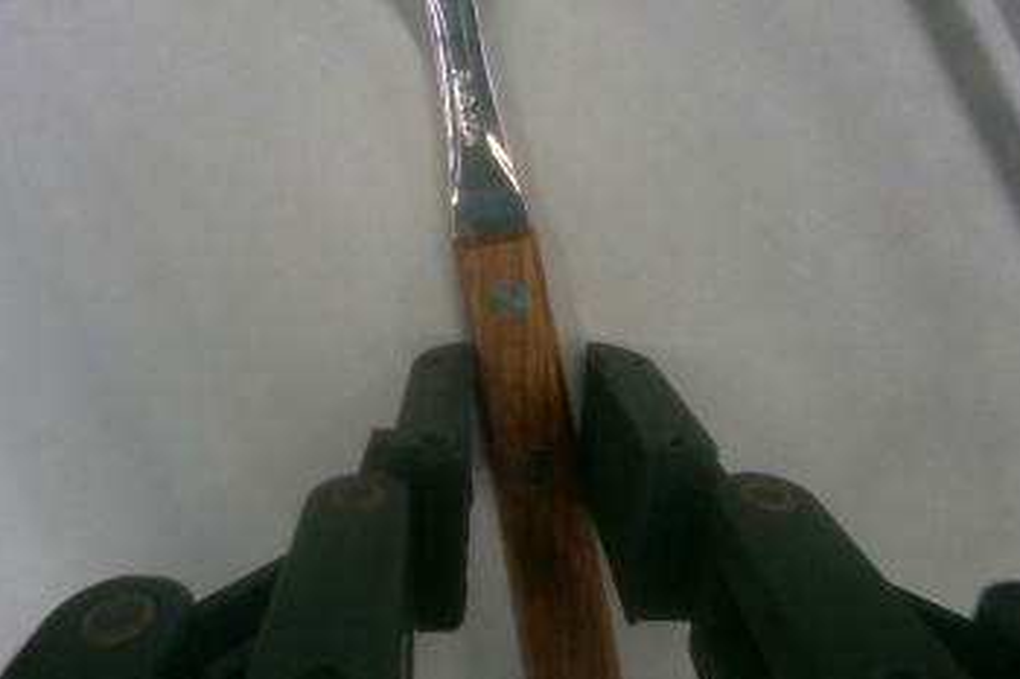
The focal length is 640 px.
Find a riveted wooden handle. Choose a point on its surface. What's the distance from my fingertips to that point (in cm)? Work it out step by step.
Where the fingertips would meet: pixel (521, 386), depth: about 11.2 cm
Riveted wooden handle: pixel (563, 625), depth: about 8.6 cm
Ahead = object depth - fingertip depth = 8.6 - 11.2 = -2.6 cm
Right of the fingertips: about 0.4 cm
Down from the fingertips: about 3.1 cm
Straight-line distance = sqrt(ahead^2 + right^2 + down^2) = sqrt((-2.6)^2 + 0.4^2 + 3.1^2) = 4.1 cm
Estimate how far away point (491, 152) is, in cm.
10.3
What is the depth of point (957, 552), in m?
0.110
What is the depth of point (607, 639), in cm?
8.8
